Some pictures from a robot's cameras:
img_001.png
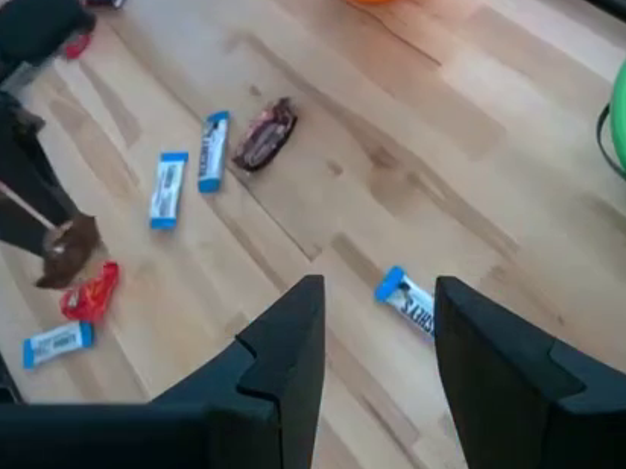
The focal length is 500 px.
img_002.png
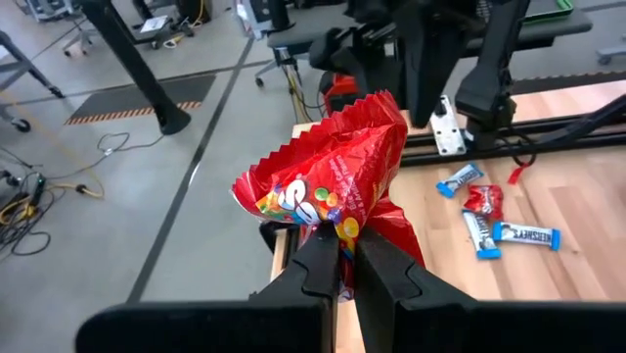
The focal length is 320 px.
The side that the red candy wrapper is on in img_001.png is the left.
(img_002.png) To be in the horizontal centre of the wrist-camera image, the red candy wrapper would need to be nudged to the left.
